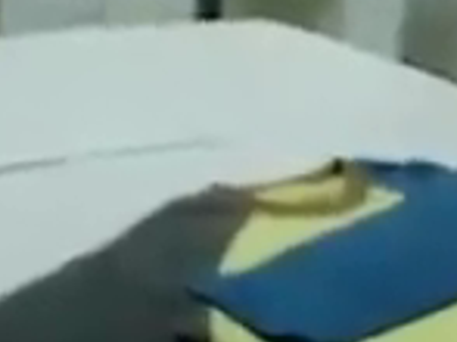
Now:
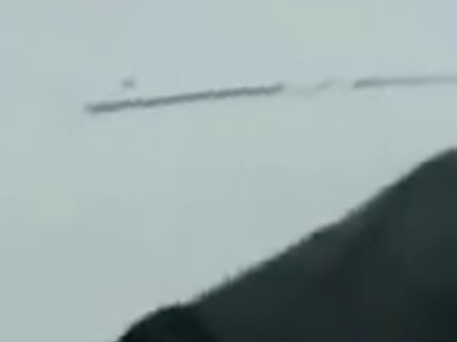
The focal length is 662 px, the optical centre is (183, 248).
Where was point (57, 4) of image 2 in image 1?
out of view
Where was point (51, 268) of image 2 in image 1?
out of view
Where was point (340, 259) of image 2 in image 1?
[85, 275]
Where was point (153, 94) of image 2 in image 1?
out of view
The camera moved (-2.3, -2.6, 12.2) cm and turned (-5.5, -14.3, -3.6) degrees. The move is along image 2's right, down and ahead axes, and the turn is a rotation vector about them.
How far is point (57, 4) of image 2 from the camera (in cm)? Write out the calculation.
Match in image 1: out of view, so can't triangulate
Depth ~ 67.0 cm
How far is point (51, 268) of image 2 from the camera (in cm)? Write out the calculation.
Match in image 1: out of view, so can't triangulate
Depth ~ 26.1 cm
